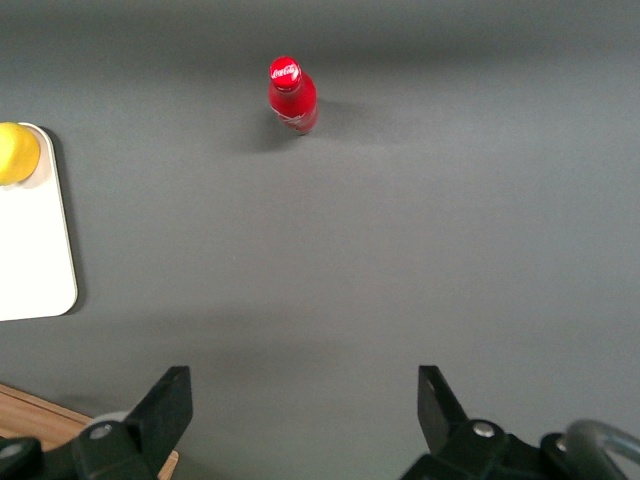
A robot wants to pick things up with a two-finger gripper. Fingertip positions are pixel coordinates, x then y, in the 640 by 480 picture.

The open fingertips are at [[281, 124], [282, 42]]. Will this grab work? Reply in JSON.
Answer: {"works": true}

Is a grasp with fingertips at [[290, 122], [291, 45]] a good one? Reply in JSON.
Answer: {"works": true}

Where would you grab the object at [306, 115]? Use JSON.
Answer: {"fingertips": [[260, 97], [317, 83]]}

